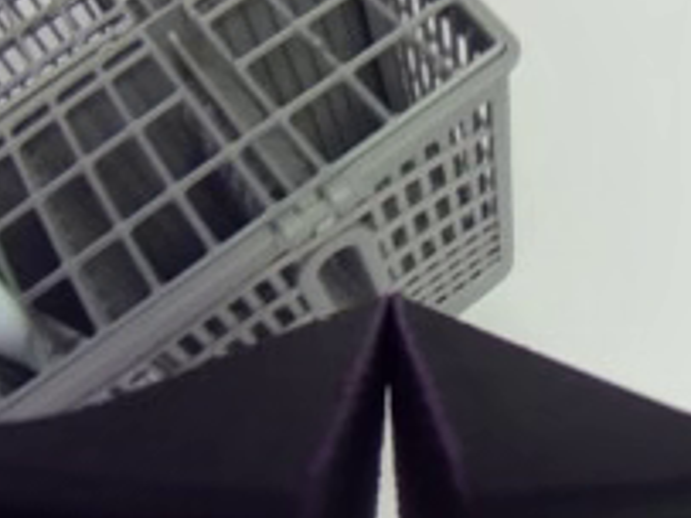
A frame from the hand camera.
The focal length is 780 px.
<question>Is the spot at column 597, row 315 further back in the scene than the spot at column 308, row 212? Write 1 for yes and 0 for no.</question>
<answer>1</answer>
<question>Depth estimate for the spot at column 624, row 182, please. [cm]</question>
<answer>27.1 centimetres.</answer>
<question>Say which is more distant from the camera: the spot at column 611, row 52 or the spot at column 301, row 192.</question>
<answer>The spot at column 611, row 52.</answer>
